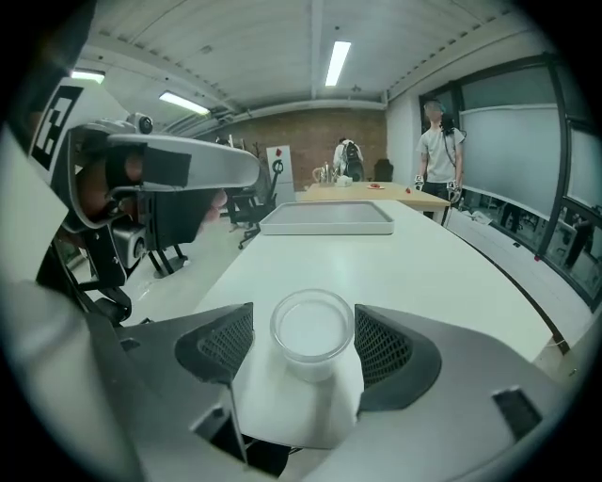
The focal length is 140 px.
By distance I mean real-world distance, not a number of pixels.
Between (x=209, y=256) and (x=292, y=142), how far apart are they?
3.165m

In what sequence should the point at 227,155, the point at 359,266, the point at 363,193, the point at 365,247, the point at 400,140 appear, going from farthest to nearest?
the point at 400,140 → the point at 363,193 → the point at 365,247 → the point at 359,266 → the point at 227,155

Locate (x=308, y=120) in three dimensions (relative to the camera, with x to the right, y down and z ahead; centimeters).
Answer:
(16.4, -284.3, 290.2)

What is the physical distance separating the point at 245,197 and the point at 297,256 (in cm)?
149.5

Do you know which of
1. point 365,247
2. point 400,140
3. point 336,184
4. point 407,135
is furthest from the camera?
point 400,140

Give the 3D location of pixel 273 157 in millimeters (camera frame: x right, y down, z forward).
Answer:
(-618, -1751, 2857)

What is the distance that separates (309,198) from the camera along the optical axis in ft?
2.853

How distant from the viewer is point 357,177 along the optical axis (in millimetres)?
2386

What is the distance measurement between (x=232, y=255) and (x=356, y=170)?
2.463 meters

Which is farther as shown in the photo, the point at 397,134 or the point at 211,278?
the point at 397,134

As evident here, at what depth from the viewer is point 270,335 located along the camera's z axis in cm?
15.1

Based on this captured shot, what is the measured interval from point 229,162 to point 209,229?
3.392 metres

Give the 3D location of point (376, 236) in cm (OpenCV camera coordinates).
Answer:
(19.5, -0.1, 34.3)

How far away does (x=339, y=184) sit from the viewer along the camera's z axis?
1279 millimetres

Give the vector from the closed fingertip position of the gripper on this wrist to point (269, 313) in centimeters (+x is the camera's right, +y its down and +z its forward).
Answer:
(-3.7, 5.2, 7.5)

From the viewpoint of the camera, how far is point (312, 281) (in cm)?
23.2

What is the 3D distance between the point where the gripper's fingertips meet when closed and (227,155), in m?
0.116

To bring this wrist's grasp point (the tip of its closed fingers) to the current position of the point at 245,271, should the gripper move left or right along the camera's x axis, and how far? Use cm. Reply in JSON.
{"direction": "left", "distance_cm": 10.5}

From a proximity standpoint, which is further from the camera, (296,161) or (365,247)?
(296,161)

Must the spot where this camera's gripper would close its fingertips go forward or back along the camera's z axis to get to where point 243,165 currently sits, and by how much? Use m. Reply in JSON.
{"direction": "back", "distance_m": 0.020}

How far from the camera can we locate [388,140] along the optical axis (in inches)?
111.85

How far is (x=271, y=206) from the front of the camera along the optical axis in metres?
1.862

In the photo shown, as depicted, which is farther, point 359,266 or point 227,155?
point 359,266

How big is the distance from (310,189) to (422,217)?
3.140 ft

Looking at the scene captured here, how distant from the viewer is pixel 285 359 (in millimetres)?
125

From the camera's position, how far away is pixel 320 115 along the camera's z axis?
9.257 feet

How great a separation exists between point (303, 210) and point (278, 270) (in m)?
0.325
